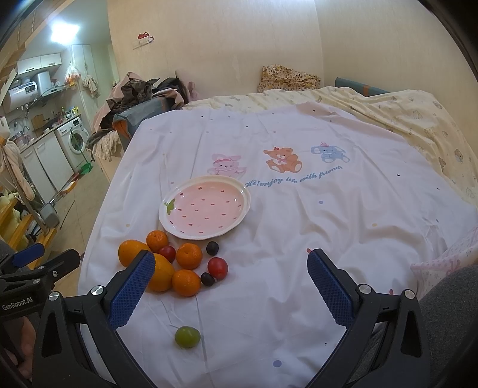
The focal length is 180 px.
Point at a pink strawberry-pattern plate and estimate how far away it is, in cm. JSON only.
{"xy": [206, 205], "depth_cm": 41.9}
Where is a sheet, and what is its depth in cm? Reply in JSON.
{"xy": [328, 223], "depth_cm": 31.3}
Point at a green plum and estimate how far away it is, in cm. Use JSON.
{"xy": [186, 336], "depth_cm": 17.3}
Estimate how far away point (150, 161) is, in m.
0.568
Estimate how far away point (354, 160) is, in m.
0.448
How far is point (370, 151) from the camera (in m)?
0.465
